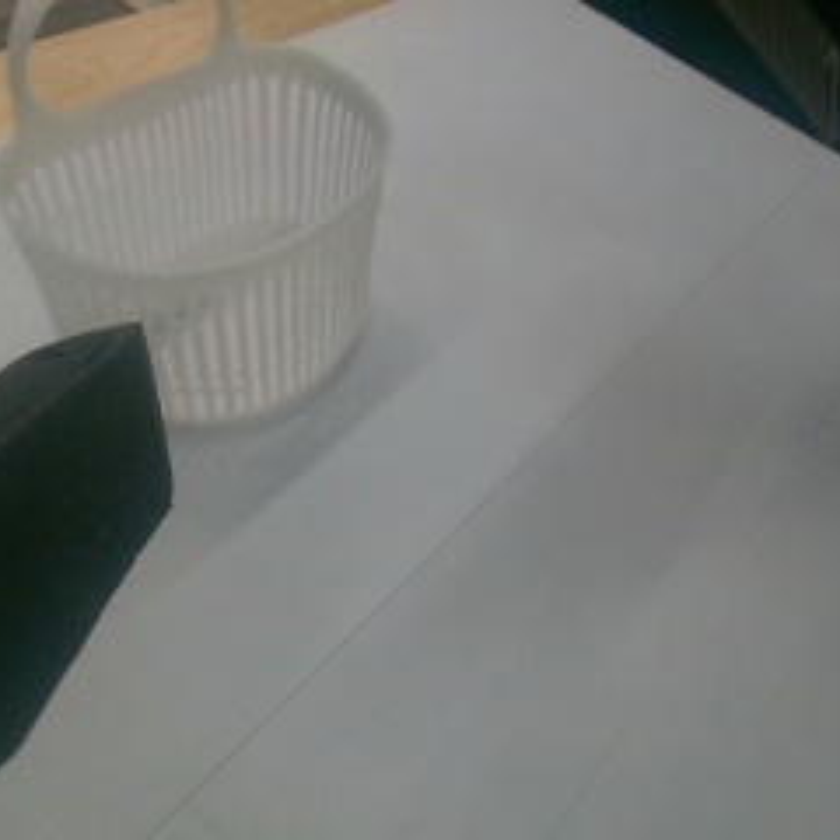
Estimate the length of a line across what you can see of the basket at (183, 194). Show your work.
True span: about 13.2 cm
Edge pixels: (190, 68), (190, 421)
Span in pixels = 421 - 68 = 353 px
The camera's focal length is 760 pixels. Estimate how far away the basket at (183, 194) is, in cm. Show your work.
Depth = focal length * true span / span in pixels = 760 * 13.2 / 353 = 28.4 cm
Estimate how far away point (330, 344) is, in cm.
30.4
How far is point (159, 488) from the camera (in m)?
0.085
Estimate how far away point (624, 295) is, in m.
0.398
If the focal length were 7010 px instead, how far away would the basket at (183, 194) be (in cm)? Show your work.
Depth = focal length * true span / span in pixels = 7010 * 13.2 / 353 = 262.1 cm
